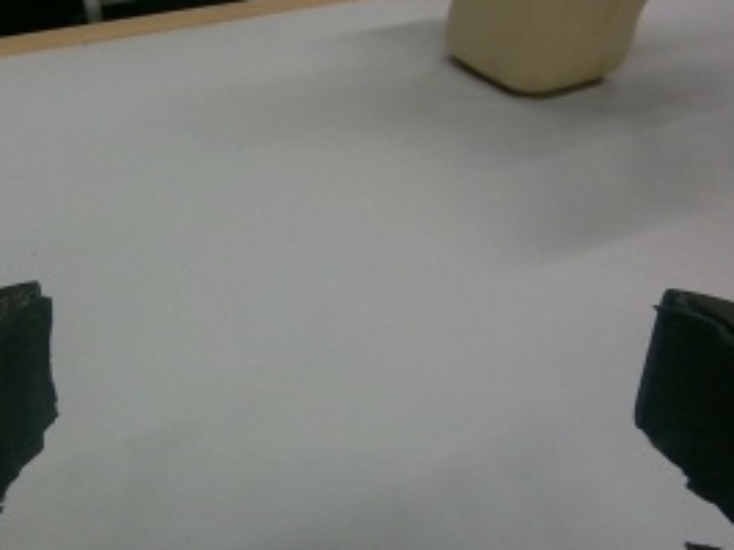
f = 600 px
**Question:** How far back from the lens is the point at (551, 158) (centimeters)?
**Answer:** 29

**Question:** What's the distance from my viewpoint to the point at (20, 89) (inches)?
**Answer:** 12

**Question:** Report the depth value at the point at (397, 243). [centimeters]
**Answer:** 24

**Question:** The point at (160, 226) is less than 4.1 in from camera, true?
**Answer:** No.

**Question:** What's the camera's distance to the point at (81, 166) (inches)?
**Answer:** 10

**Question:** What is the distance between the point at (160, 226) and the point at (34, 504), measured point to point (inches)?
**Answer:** 5

